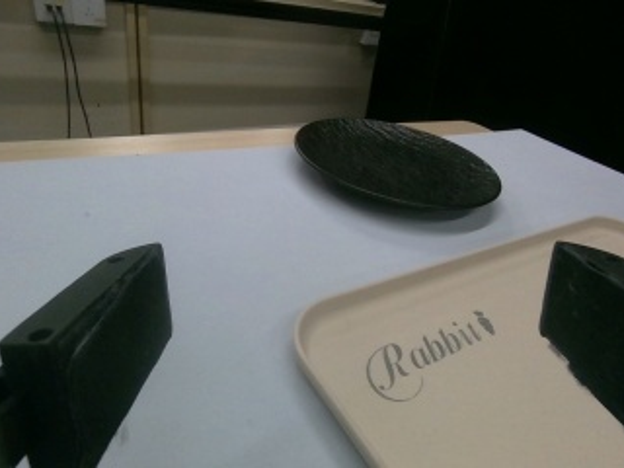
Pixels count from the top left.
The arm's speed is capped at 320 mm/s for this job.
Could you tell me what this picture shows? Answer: A gripper's two dark fingers frame a white tabletop holding a beige tray and a black plate, with a pale wall behind.
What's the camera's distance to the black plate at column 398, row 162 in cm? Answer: Around 45.0 cm.
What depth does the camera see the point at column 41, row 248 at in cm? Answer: Somewhere near 25.7 cm.
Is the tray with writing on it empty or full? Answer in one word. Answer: Empty
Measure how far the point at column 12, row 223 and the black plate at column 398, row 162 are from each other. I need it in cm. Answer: Roughly 34.3 cm.
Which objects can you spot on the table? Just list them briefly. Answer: A dark plate and a beige tray
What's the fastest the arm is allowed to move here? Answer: 320 mm/s
